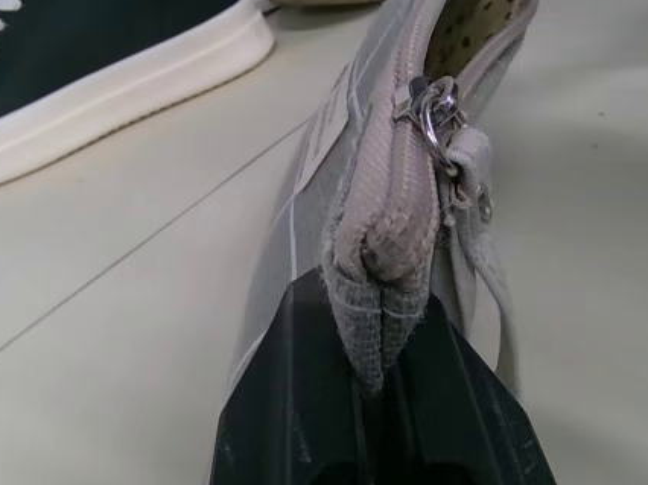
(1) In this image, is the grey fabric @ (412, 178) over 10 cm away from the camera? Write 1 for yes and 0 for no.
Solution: 0
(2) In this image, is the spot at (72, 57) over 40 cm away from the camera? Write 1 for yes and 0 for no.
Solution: 0
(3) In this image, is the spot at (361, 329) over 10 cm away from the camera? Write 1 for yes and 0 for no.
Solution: 0
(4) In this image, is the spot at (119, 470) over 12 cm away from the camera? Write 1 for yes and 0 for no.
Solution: 1
